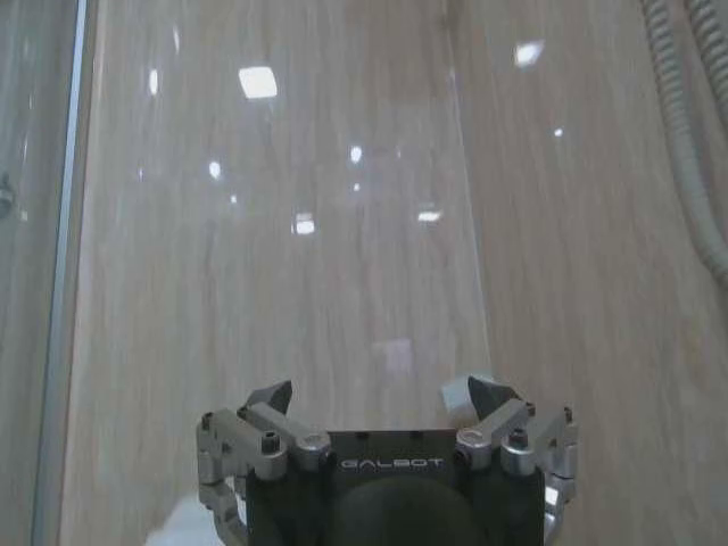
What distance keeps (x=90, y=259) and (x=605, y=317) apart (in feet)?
3.75

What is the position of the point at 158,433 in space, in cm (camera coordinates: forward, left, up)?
(84.9, 48.4, -26.9)

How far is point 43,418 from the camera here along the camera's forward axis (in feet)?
2.80

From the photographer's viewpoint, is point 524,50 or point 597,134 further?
point 524,50

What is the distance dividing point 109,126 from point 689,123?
4.099ft

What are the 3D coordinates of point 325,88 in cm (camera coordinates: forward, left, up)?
(104.6, 11.6, 41.0)

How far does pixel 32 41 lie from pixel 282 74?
28.27 inches

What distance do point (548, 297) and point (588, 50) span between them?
0.28m

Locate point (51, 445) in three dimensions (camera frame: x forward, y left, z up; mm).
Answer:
(847, 733, -289)

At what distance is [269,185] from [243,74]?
27.9cm

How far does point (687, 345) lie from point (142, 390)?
100.7 centimetres

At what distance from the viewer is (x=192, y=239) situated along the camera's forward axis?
0.96 meters

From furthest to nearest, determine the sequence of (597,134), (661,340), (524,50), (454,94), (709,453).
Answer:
(454,94), (524,50), (597,134), (661,340), (709,453)

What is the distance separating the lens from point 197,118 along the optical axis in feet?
3.36

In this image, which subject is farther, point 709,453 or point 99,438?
point 99,438

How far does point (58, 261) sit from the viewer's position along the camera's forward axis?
91.6cm

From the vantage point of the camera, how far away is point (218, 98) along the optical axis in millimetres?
1038

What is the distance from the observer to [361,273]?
3.059ft

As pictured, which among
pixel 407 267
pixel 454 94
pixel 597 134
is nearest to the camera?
pixel 597 134

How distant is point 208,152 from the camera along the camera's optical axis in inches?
39.55

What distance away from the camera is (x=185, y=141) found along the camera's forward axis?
1012 millimetres

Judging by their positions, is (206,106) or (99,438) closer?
(99,438)

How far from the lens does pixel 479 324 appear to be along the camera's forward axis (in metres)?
0.88
